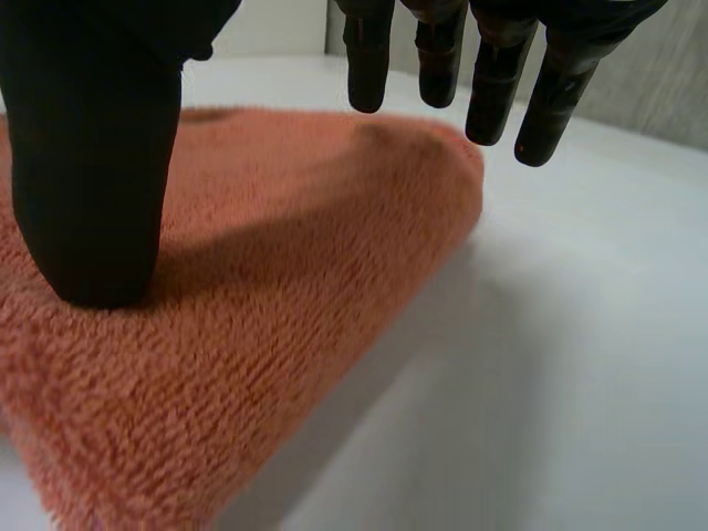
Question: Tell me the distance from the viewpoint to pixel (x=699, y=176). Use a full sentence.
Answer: In camera coordinates, pixel (x=699, y=176) has a depth of 16.5in.

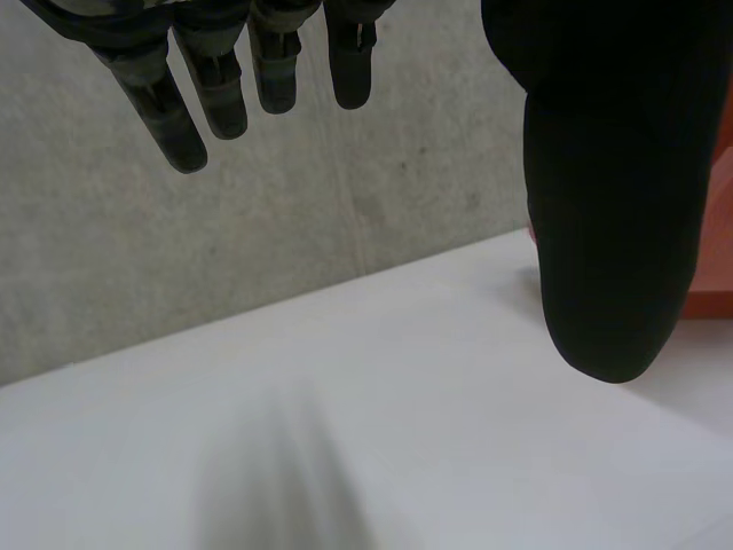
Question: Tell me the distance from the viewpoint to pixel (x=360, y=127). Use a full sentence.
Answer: In camera coordinates, pixel (x=360, y=127) has a depth of 26.1in.

